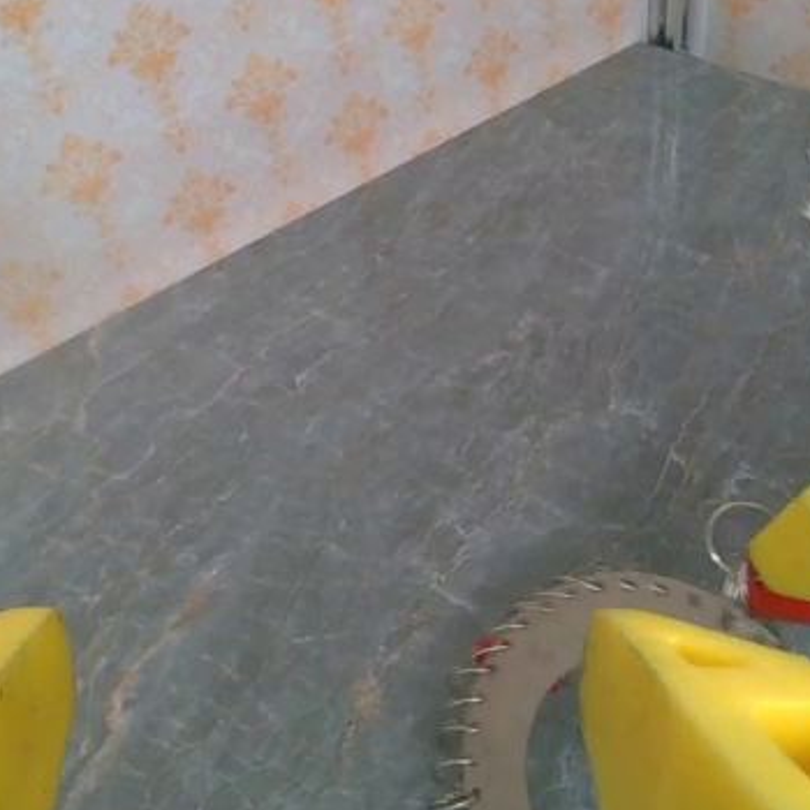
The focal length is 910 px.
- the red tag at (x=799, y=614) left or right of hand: right
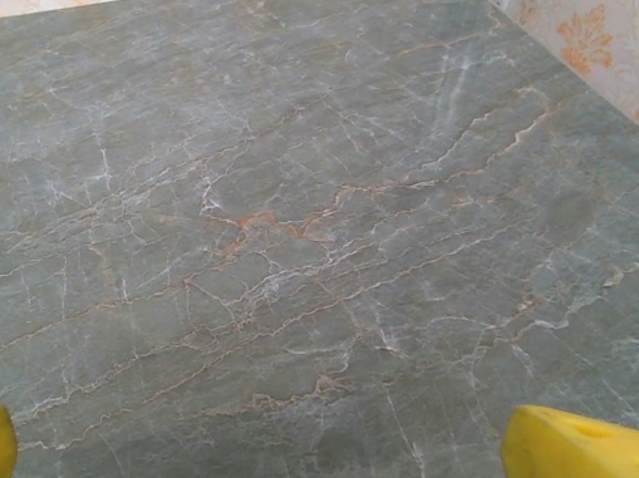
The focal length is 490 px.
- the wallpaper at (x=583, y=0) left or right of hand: right
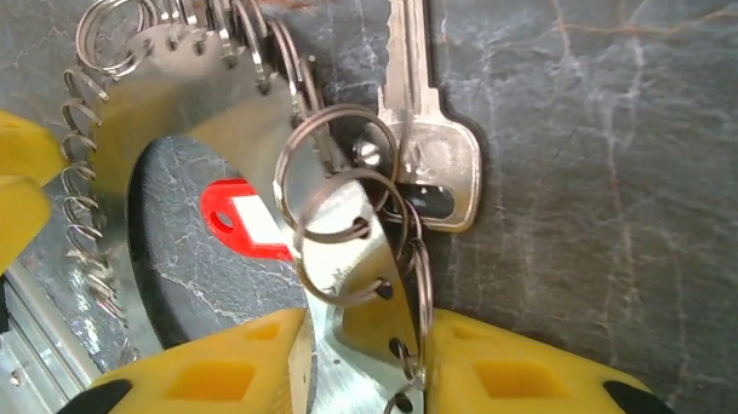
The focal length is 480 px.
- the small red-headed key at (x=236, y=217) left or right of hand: left
